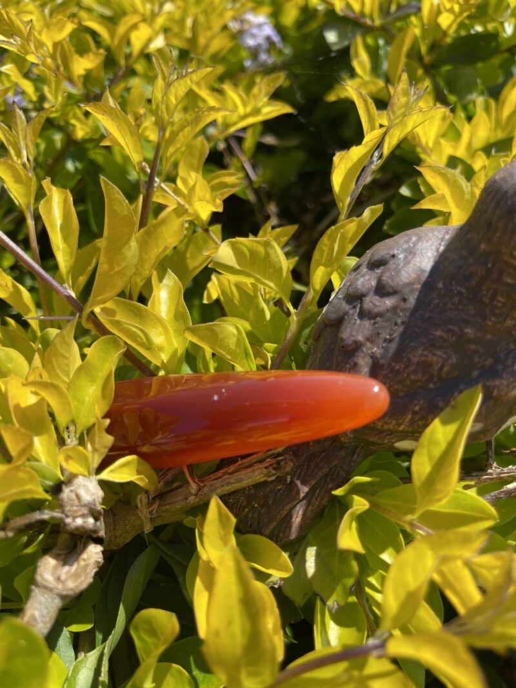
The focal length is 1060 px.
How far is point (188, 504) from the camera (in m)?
0.347
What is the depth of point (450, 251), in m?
0.341
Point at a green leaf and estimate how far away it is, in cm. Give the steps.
Location: (114, 249)
Edge pixels: (84, 320), (121, 193)
Span in pixels = √((121 − 84)² + (320 − 193)²) = 132 px
Real span ≈ 4.3 cm
Distance = focal length × real span ÷ span in pixels = 1060 × 4.3 ÷ 132 = 34.5 cm
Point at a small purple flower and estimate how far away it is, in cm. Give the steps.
Location: (257, 38)
Edge pixels: (246, 11), (267, 64)
Span in pixels = √((267 − 246)² + (64 − 11)²) = 57 px
Real span ≈ 3.2 cm
Distance = focal length × real span ÷ span in pixels = 1060 × 3.2 ÷ 57 = 59.5 cm
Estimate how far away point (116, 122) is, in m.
0.375
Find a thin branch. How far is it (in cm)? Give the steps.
Location: (186, 500)
Edge pixels: (105, 534), (291, 458)
Span in pixels = √((291 − 105)² + (534 − 458)²) = 201 px
Real span ≈ 6.6 cm
Distance = focal length × real span ÷ span in pixels = 1060 × 6.6 ÷ 201 = 34.8 cm
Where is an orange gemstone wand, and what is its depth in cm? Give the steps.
Location: (237, 413)
Edge pixels: (109, 426), (387, 397)
Span in pixels = √((387 − 109)² + (426 − 397)²) = 280 px
Real span ≈ 8.7 cm
Distance = focal length × real span ÷ span in pixels = 1060 × 8.7 ÷ 280 = 32.9 cm
